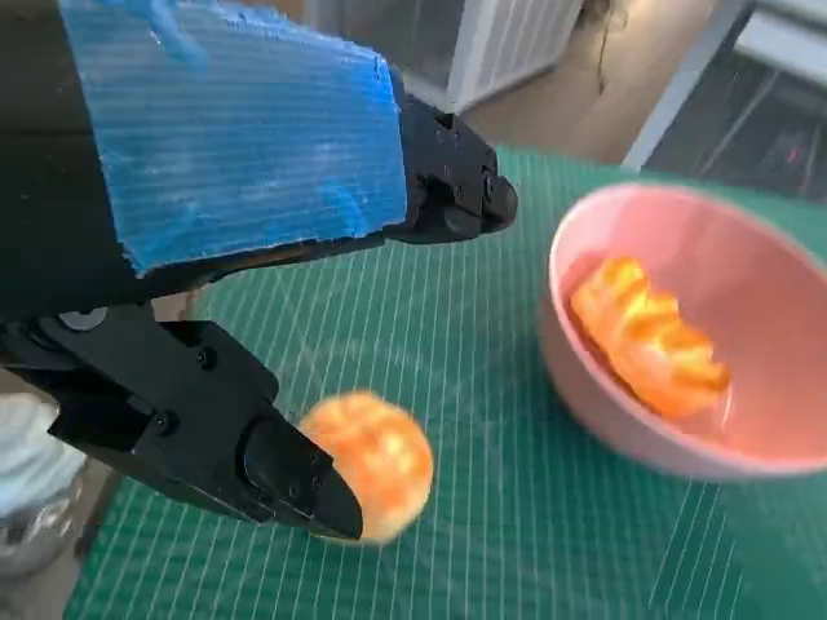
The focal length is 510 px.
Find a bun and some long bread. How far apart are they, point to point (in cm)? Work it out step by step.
Bun: at (376, 463), depth ≈ 24.8 cm
Long bread: at (648, 339), depth ≈ 30.0 cm
Gap in the image plane ≈ 16.8 cm
Depth gap = 30.0 − 24.8 = 5.2 cm
Straight-line distance = √(gap in the image plane² + depth gap²) = √(16.8² + 5.2²) = 17.6 cm
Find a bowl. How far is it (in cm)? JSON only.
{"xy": [763, 330], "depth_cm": 33.3}
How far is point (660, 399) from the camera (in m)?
0.30
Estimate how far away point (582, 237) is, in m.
0.33
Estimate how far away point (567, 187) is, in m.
0.47
